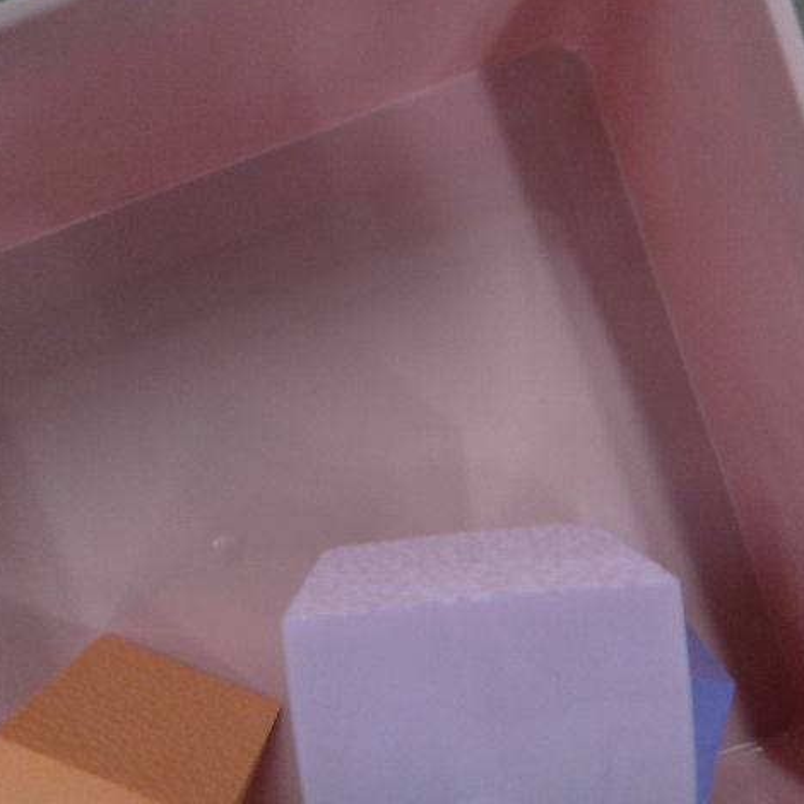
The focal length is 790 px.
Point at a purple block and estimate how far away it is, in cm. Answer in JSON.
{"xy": [491, 666], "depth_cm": 11.8}
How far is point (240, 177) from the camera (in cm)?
24.0
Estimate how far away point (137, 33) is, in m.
0.156
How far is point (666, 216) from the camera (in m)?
0.220
